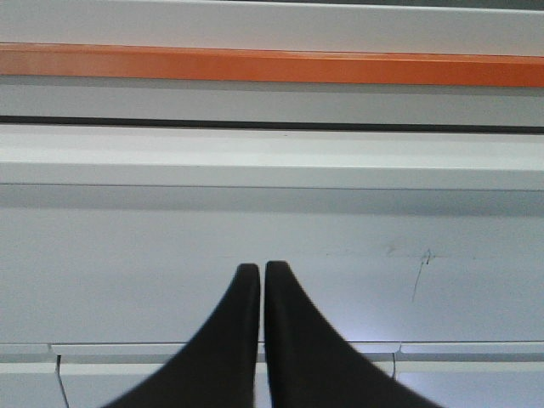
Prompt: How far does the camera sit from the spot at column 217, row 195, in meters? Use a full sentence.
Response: The depth of the spot at column 217, row 195 is 0.357 m.

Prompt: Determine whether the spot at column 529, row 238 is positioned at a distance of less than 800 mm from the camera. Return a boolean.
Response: True

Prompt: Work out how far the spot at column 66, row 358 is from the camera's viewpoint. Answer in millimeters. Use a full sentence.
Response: The camera is separated from the spot at column 66, row 358 by 448 mm.

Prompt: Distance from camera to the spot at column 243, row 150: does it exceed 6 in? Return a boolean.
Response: True

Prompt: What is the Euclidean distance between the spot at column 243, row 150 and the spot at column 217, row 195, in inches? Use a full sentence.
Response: The spot at column 217, row 195 lies at a distance from the spot at column 243, row 150 of about 1.7 in.

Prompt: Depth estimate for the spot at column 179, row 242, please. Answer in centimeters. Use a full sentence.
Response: The spot at column 179, row 242 is at a depth of 37.8 cm.

